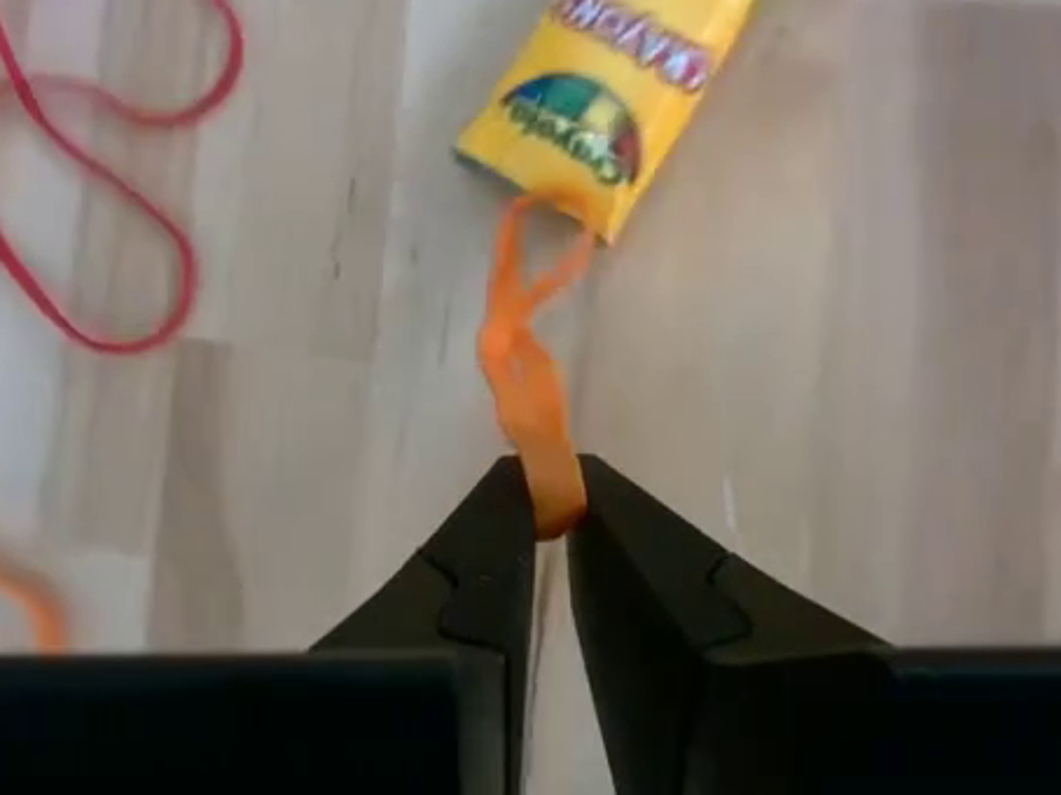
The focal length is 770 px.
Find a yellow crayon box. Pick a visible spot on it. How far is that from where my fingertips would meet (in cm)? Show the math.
Where the fingertips would meet: at (566, 499), depth ≈ 10.9 cm
Yellow crayon box: at (576, 129), depth ≈ 13.7 cm
Forward = object depth − fingertip depth = 13.7 − 10.9 = 2.8 cm
Right of the fingertips ≈ 0.5 cm
Down from the fingertips ≈ -6.1 cm
Distance = √(forward² + right² + down²) = √(2.8² + 0.5² + (-6.1)²) = 6.7 cm
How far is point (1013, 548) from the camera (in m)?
0.143
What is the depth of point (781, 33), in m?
0.153
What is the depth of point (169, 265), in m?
0.165
